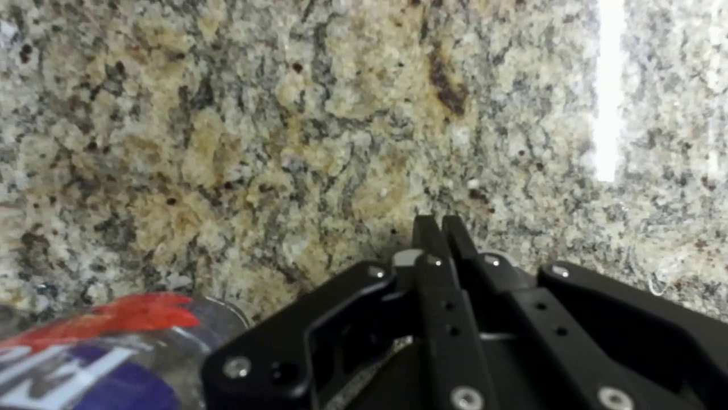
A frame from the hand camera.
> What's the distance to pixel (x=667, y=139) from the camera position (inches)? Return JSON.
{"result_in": 7.6}
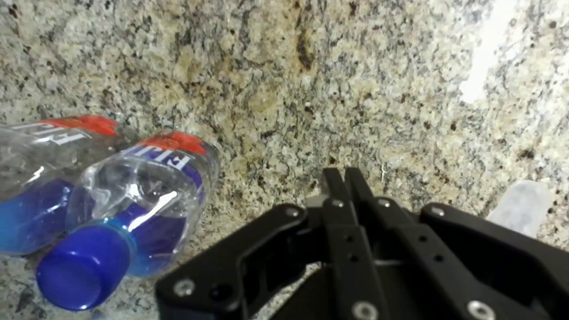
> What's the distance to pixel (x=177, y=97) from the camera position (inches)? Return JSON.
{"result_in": 11.4}
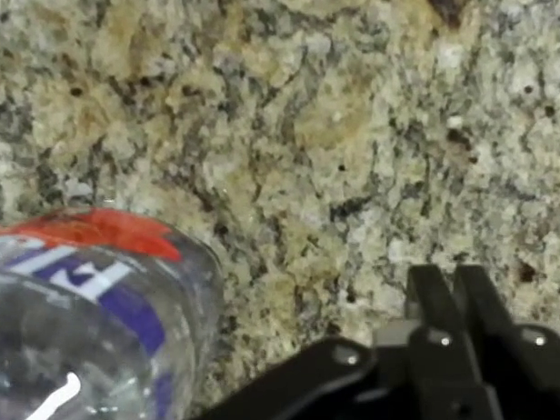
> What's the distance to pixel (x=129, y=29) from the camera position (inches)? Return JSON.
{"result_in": 8.8}
